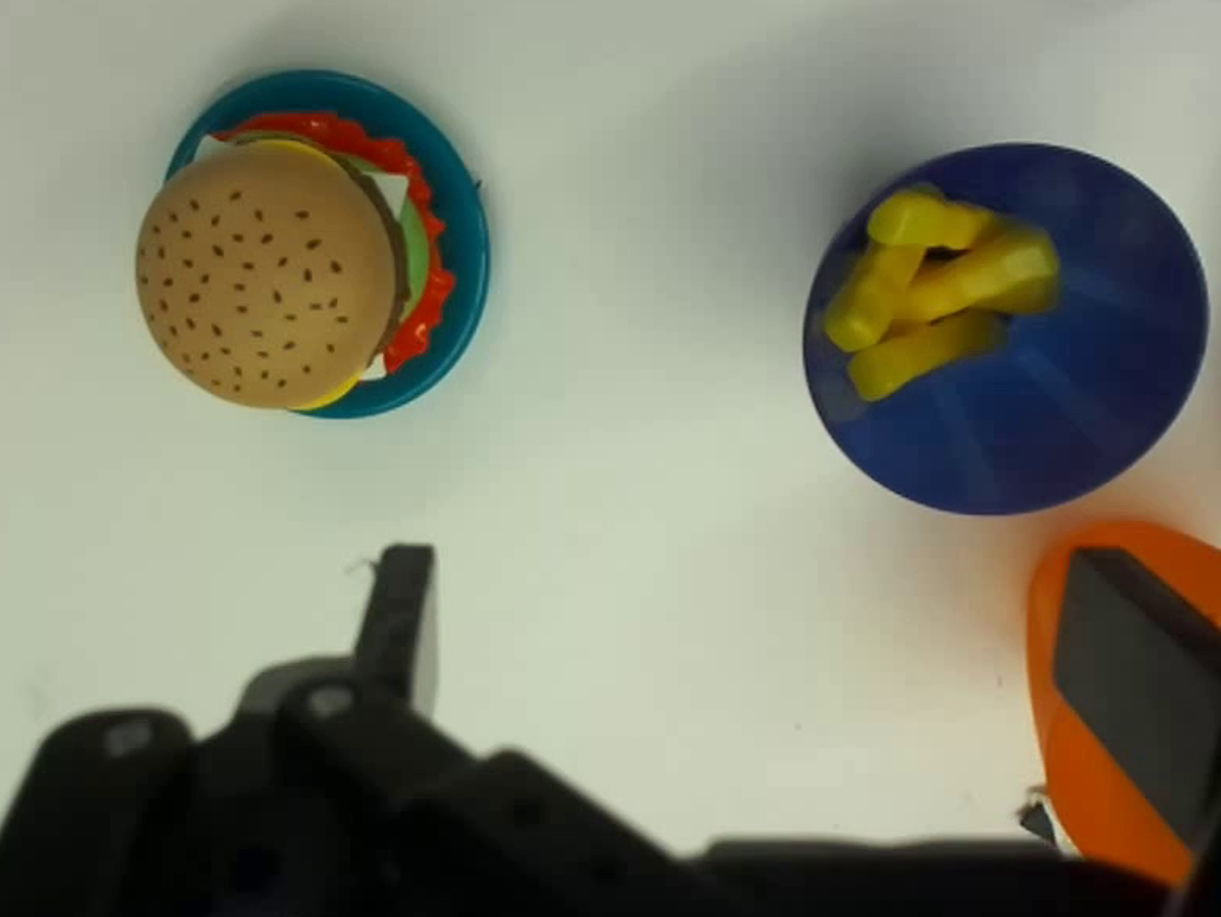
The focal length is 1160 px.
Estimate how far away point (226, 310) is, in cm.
27.8
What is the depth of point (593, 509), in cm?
35.2
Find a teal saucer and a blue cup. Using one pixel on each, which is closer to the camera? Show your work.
Teal saucer: pixel (466, 243), depth ≈ 31.9 cm
Blue cup: pixel (1068, 403), depth ≈ 27.0 cm
Comparison: 27.0 < 31.9
Closer: blue cup
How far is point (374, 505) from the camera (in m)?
0.365
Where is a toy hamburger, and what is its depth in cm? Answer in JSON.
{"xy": [265, 280], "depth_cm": 27.4}
